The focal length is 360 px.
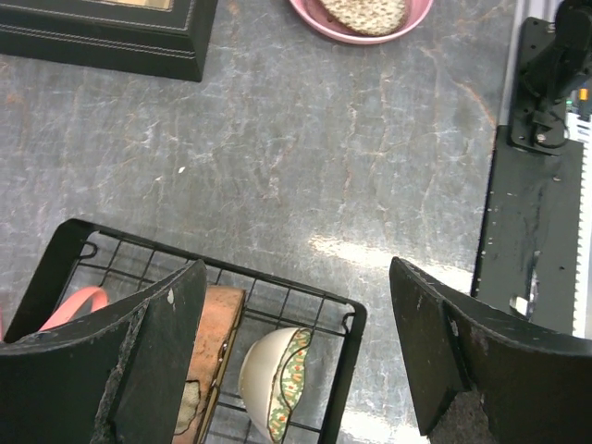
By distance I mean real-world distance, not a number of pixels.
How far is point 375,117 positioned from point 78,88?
0.35 metres

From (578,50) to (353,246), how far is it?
31.4 cm

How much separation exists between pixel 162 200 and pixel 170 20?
0.605 ft

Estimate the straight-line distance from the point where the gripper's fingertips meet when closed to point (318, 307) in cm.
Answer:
24.8

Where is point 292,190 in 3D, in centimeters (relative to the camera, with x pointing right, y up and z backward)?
(-1.0, 3.8, -41.5)

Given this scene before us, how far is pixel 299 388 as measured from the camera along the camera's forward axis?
35.9cm

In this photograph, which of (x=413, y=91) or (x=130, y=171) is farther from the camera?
(x=413, y=91)

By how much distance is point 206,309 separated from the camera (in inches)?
10.19

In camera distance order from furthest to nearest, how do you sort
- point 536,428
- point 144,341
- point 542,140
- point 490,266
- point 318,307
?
point 542,140 → point 490,266 → point 318,307 → point 144,341 → point 536,428

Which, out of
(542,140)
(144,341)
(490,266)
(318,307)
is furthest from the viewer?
(542,140)

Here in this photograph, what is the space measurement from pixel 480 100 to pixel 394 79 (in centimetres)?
11.6

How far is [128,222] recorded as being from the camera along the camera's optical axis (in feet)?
1.28

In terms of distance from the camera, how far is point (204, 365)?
234 mm

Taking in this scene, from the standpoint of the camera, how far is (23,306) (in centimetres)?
29.7

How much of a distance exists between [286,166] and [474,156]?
0.768 ft

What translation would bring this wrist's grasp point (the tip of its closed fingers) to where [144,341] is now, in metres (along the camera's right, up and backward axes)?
(-0.038, -0.011, 0.058)

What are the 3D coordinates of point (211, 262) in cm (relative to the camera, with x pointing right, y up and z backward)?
(-8.4, -3.6, -33.9)

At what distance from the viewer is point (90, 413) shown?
6.8cm

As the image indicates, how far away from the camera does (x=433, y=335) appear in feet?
0.33

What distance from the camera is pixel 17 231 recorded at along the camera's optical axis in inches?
14.85

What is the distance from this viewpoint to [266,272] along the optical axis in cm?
39.0

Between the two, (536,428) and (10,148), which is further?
(10,148)

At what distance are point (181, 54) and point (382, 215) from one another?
28.4 cm

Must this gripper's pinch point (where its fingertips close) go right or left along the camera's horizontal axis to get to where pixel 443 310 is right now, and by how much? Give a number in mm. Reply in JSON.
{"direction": "right", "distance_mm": 39}

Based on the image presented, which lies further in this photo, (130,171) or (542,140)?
(542,140)

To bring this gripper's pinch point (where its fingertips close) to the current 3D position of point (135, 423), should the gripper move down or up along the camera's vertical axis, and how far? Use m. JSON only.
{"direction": "down", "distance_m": 0.030}

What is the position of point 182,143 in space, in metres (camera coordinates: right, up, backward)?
(-0.136, 0.092, -0.416)
